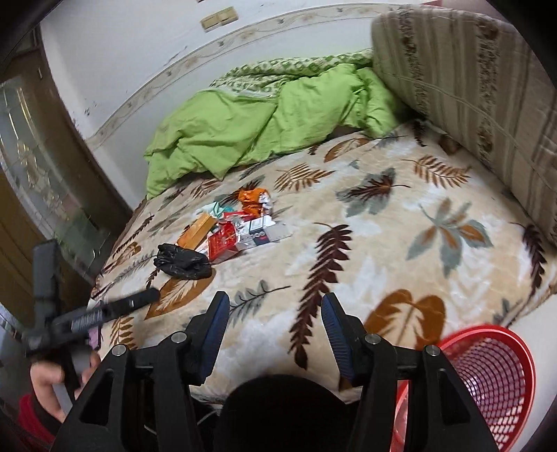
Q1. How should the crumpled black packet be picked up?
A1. Gently pinch a raised fold

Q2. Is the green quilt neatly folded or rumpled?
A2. The green quilt is rumpled in a loose heap.

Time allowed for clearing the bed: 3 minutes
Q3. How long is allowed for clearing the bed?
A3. 3 minutes

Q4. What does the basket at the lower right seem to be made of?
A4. It seems to be made of plastic.

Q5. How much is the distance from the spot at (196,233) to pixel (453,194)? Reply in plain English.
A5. Best guess: 52.7 centimeters.

